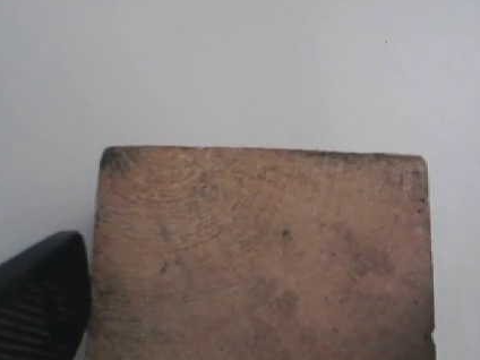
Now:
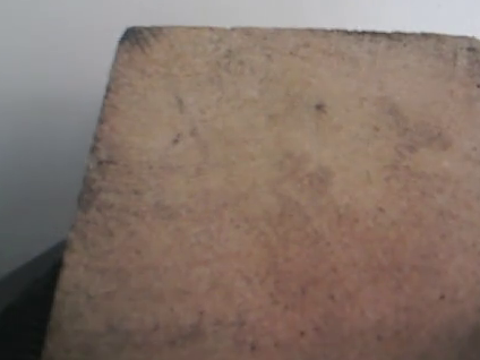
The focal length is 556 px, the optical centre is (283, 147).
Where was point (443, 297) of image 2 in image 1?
moved
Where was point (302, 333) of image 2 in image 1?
moved
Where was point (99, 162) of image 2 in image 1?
moved
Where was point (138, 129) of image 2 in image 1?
moved
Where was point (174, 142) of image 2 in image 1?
moved
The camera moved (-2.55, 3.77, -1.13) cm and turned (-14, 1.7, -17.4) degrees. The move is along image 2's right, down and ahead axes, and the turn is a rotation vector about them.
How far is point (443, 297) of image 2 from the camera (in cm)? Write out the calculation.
In image 1: it moved, so can't triangulate
Depth by eye: about 9.3 cm
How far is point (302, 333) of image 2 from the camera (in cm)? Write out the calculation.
In image 1: it moved, so can't triangulate
Depth by eye: about 9.1 cm
